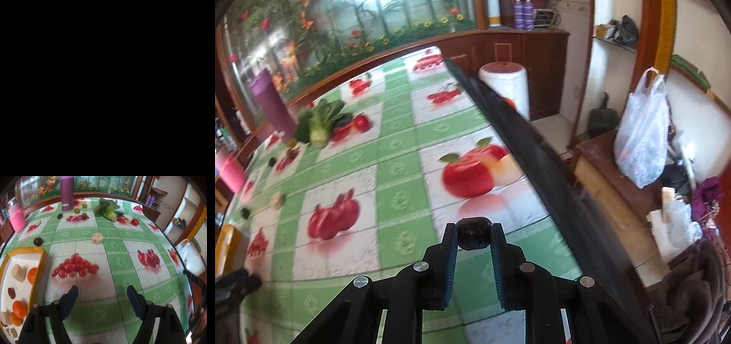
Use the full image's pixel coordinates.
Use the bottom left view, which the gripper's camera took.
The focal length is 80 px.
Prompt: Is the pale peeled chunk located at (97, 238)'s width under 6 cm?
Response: Yes.

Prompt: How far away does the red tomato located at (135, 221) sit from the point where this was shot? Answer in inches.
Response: I'd estimate 11 in.

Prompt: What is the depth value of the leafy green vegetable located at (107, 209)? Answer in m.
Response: I'd estimate 0.24 m.

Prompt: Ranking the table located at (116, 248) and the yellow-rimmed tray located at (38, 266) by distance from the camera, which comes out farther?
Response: The table, it's more distant.

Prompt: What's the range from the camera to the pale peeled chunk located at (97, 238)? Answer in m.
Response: The camera is 0.18 m from the pale peeled chunk located at (97, 238).

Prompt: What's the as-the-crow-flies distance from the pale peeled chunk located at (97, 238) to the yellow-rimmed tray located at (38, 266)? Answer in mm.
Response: Around 137 mm, point to point.

